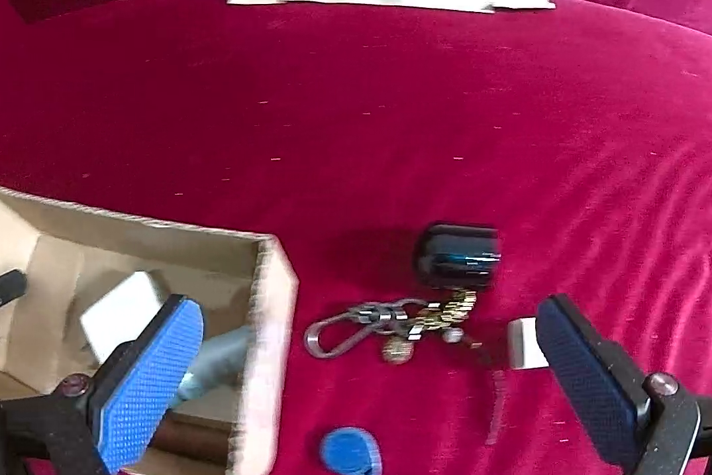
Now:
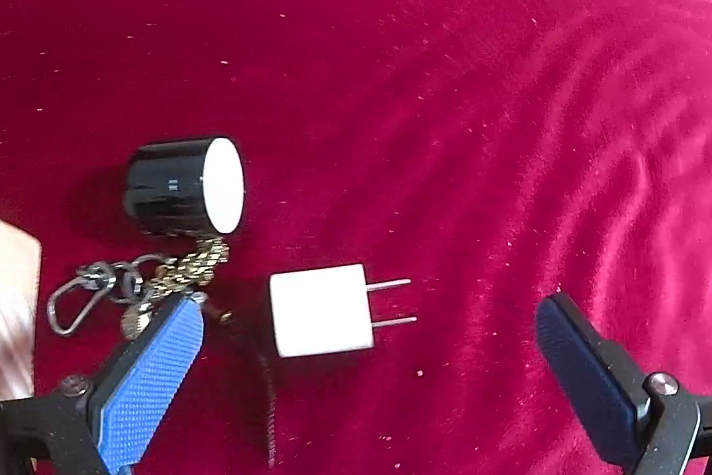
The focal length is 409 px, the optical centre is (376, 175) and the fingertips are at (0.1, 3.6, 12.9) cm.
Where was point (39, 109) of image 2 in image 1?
[275, 160]
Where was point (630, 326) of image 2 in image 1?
[690, 364]
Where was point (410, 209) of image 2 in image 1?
[581, 282]
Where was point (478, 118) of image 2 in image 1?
[618, 225]
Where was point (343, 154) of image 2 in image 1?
[543, 242]
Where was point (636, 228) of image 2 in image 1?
[700, 301]
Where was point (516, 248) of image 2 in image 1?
[634, 310]
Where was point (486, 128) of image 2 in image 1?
[623, 232]
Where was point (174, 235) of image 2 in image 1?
[437, 288]
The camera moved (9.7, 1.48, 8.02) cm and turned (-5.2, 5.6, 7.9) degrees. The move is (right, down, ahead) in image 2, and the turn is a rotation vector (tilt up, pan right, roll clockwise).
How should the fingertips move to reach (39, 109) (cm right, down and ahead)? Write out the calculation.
Match in image 1: (275, 160)
Lens distortion: too large to triangulate
Estimated depth ≈ 17.0 cm
Right of the camera ≈ -19.1 cm
Down from the camera ≈ -3.7 cm
Offset = (right, down, depth) - fingertips = (-19.1, -3.7, 17.0) - (0.1, 3.6, 12.9) = (-19.2, -7.3, 4.1) cm
Would closing now pinch that exact spot? no
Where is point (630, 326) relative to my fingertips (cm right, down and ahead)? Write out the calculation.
Match in image 1: (690, 364)
Lens distortion: too large to triangulate
Estimated depth ≈ 14.1 cm
Right of the camera ≈ 10.8 cm
Down from the camera ≈ 6.4 cm
Offset = (right, down, depth) - fingertips = (10.8, 6.4, 14.1) - (0.1, 3.6, 12.9) = (10.7, 2.8, 1.2) cm
Would closing now pinch that exact spot? no
